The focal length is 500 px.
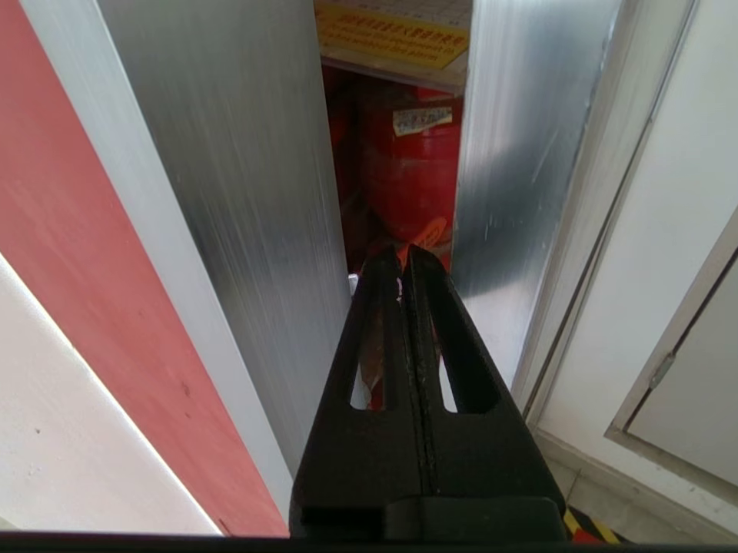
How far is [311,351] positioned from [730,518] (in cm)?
136.5

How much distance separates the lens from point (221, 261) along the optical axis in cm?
10.6

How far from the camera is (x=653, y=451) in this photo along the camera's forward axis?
114.8 centimetres

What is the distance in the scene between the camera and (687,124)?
0.66 metres

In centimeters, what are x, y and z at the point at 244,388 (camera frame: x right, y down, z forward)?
(-3.5, 3.1, 13.9)

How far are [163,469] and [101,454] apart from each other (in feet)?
0.21

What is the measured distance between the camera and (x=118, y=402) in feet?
1.03

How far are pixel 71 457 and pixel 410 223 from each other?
260mm

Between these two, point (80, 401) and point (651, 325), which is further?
point (651, 325)

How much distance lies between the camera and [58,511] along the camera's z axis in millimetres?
316

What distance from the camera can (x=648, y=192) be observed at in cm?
74.9

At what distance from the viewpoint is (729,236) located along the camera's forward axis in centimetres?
73.7

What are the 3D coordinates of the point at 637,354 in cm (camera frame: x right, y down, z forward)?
(50.3, 14.6, 95.0)

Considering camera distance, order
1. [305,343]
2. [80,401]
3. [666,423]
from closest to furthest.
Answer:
[305,343] → [80,401] → [666,423]

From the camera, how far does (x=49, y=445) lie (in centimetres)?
29.1

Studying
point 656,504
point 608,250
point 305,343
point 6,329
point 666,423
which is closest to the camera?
point 305,343

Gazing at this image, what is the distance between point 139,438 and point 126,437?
1.2 centimetres

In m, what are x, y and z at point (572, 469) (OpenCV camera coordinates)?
(0.521, 0.497, 1.295)

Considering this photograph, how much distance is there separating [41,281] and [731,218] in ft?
2.68

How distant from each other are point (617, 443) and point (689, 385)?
262 millimetres

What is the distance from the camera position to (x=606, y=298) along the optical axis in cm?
91.2

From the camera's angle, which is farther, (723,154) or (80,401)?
(723,154)

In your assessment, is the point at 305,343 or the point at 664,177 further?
the point at 664,177
